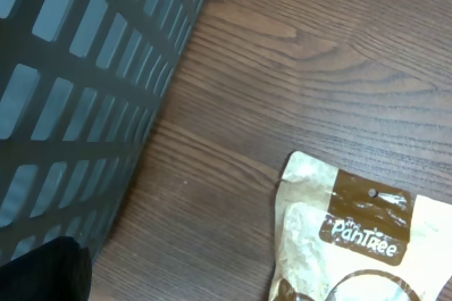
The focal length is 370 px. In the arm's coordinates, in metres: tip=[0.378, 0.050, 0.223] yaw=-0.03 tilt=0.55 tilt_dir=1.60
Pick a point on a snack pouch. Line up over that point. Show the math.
Snack pouch: pixel (369, 237)
Spot straight below the gripper: (269, 193)
Offset right in the image ≈ 0.082 m
Offset up in the image ≈ -0.034 m
Image right, in the arm's axes = (cos(yaw), sin(yaw)) = (cos(-0.03), sin(-0.03)) = (1.000, -0.030)
Image up, in the arm's axes = (-sin(yaw), cos(yaw)) = (0.030, 1.000)
Move = offset right · image right + offset up · image up = 0.082 · (1.000, -0.030) + (-0.034) · (0.030, 1.000) = (0.081, -0.036) m
Goal = tip + move = (0.378, 0.050) + (0.081, -0.036) = (0.459, 0.014) m
Length of the move = √(0.081² + (-0.036)²) = 0.089 m
Lined up before moving (within 0.02 m)? 0.089 ≥ 0.02, so no
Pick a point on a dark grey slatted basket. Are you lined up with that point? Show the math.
Dark grey slatted basket: pixel (49, 8)
Spot straight below the gripper: (269, 193)
Offset right in the image ≈ -0.071 m
Offset up in the image ≈ 0.077 m
Image right, in the arm's axes = (cos(yaw), sin(yaw)) = (cos(-0.03), sin(-0.03)) = (1.000, -0.030)
Image up, in the arm's axes = (-sin(yaw), cos(yaw)) = (0.030, 1.000)
Move = offset right · image right + offset up · image up = -0.071 · (1.000, -0.030) + 0.077 · (0.030, 1.000) = (-0.069, 0.079) m
Goal = tip + move = (0.378, 0.050) + (-0.069, 0.079) = (0.309, 0.129) m
Length of the move = √((-0.069)² + 0.079²) = 0.105 m
Lined up (within 0.02 m)? 0.105 ≥ 0.02, so no
